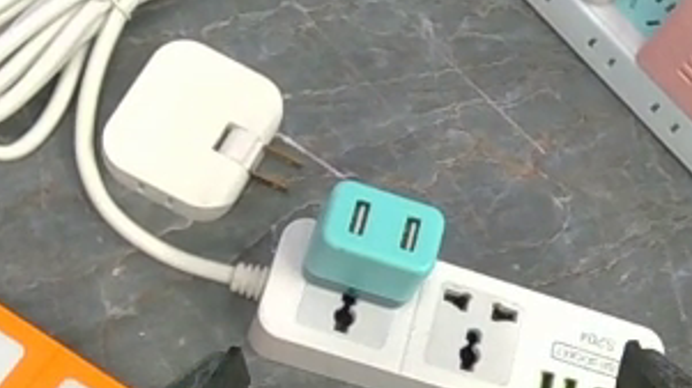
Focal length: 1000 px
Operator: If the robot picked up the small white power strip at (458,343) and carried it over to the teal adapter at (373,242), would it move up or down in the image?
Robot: Up.
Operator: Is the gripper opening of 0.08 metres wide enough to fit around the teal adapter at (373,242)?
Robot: Yes.
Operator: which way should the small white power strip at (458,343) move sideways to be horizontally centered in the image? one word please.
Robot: Left.
